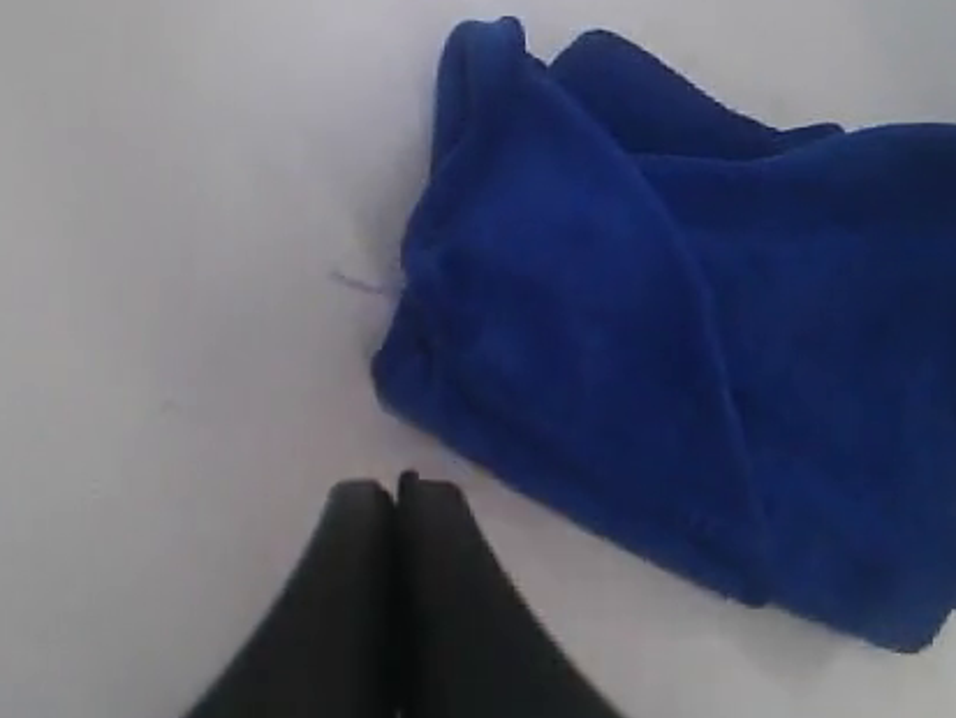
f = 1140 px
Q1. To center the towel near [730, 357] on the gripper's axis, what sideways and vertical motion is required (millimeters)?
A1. 100 to the right, 70 down

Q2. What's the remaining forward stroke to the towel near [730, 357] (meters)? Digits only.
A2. 0.199

